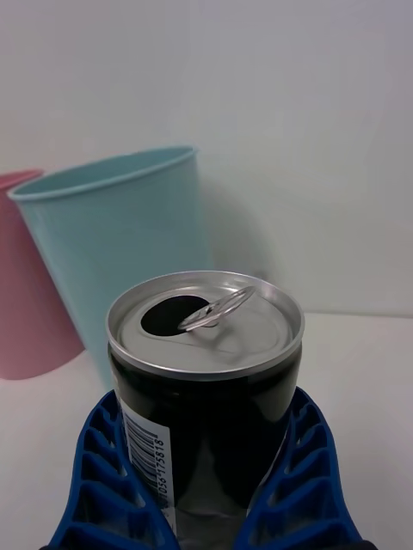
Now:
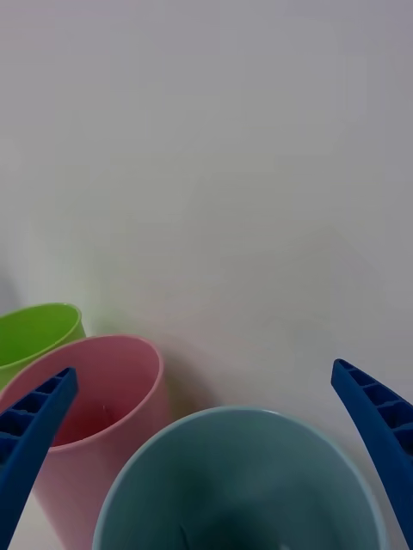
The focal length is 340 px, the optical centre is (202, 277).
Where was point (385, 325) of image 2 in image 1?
[182, 59]
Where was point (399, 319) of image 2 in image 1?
[188, 50]
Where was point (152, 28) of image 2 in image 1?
out of view
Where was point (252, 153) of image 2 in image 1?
out of view
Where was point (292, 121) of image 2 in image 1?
out of view
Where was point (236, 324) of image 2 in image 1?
[94, 121]
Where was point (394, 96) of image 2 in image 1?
out of view
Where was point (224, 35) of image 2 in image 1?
out of view
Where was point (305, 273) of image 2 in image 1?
[129, 43]
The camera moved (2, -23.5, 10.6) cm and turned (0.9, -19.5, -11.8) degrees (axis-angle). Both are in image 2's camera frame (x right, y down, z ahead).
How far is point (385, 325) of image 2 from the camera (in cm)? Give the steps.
Match in image 1: (182, 59)
Lens distortion: small
Corrected for the turn = (182, 59) rotated by (-0.9, 19.5, 11.8) degrees = (347, 66)
Shift in y = 66 − 325 = -259 px
Pixels from centre = 66 − 277 = -211 px
Depth = (focal length × move down − pixels from centre × move ahead) ÷ shift = (340 × (-23.5) − (-211) × 10.6) ÷ (-259) = (-7990 − (-2236.6)) ÷ (-259) = -5753.4 ÷ (-259) = 22.2 cm
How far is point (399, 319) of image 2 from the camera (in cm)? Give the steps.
Match in image 1: (188, 50)
Lens distortion: too large to triangulate
Depth ≈ 21.0 cm
